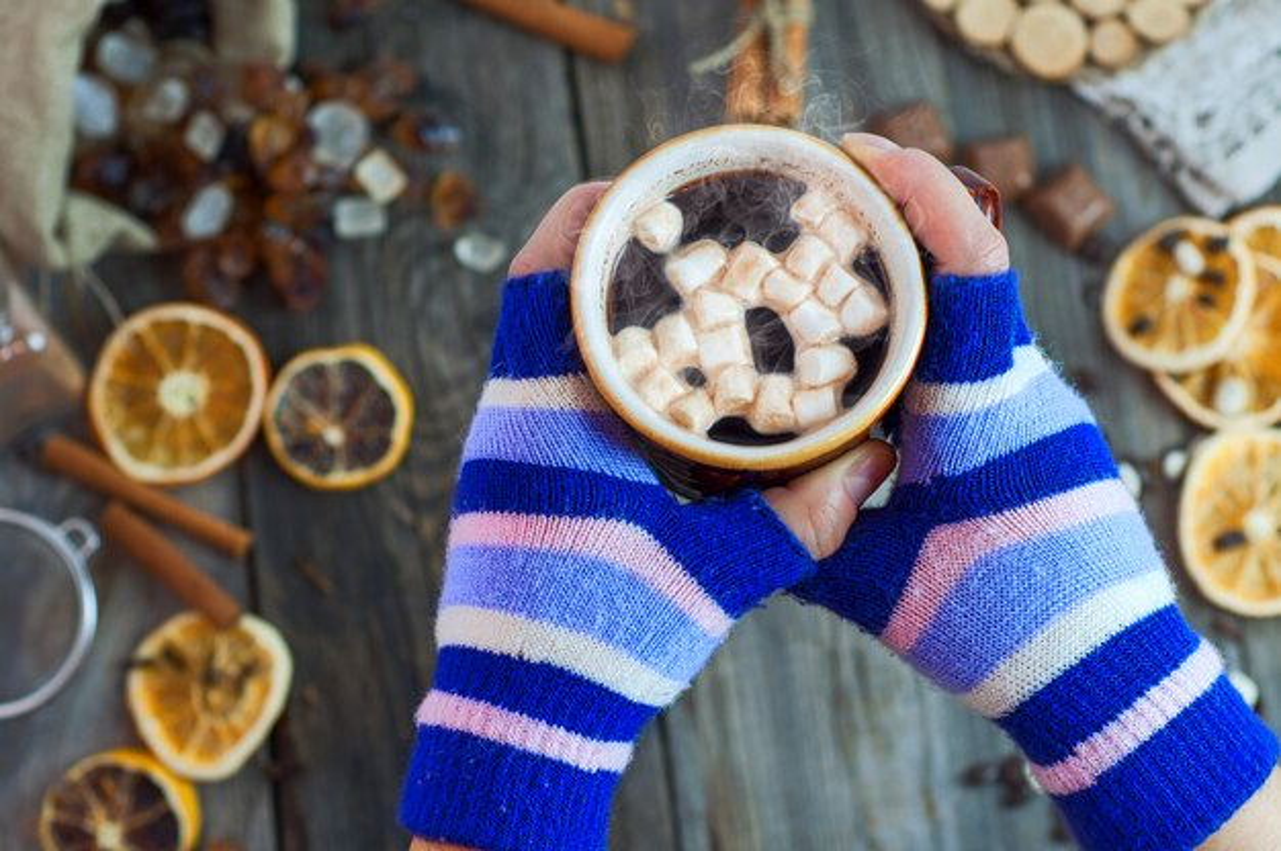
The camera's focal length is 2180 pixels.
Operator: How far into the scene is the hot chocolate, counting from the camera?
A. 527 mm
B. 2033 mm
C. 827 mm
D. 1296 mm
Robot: A
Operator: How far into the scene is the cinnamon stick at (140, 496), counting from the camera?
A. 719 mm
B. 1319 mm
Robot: A
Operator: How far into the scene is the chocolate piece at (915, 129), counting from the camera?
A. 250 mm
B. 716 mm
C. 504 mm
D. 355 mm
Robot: B
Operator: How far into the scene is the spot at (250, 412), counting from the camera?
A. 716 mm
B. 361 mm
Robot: A
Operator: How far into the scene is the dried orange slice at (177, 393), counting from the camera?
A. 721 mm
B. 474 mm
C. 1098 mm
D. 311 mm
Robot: A
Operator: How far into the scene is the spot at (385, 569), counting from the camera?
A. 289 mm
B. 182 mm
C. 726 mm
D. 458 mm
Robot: C
